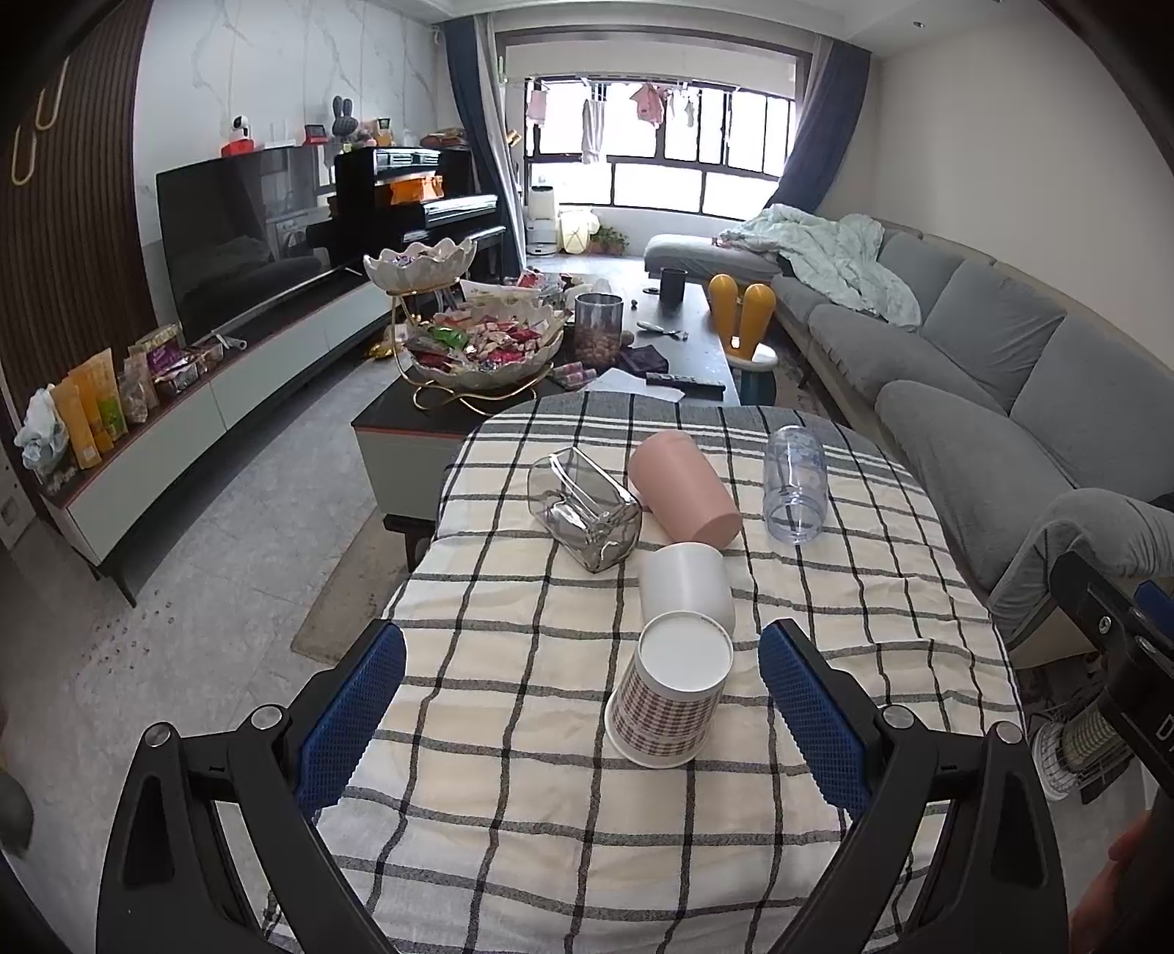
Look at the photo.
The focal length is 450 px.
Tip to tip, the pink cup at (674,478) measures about 12.0 centimetres.
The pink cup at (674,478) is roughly 6.6 centimetres across.
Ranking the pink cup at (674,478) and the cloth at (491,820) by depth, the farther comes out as the pink cup.
